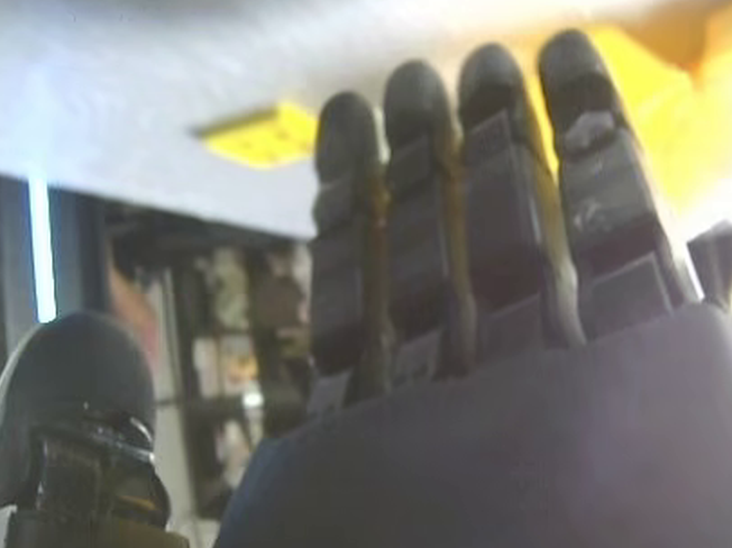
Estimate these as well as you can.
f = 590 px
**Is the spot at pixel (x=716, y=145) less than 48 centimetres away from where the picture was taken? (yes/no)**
Yes.

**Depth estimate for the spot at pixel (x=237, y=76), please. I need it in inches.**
8.8 inches.

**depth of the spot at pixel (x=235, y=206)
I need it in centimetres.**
37.9 centimetres.

